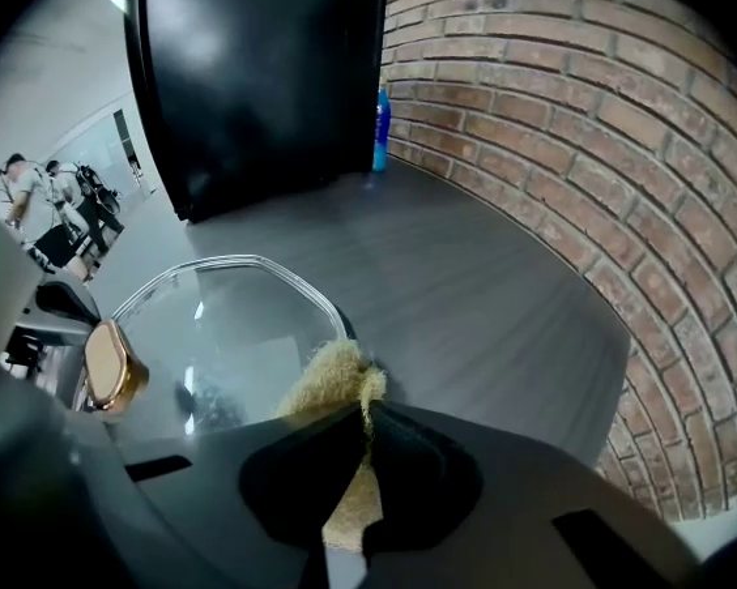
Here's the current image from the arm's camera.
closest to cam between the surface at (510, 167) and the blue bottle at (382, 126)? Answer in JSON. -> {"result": "surface at (510, 167)"}
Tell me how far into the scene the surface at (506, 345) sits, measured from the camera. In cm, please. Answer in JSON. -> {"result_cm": 16.1}
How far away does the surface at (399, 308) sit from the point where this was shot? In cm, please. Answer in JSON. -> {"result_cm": 18.3}
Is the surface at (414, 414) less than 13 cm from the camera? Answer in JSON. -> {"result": true}
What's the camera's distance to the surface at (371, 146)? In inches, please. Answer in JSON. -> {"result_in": 13.1}
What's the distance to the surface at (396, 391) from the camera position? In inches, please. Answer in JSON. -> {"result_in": 5.3}
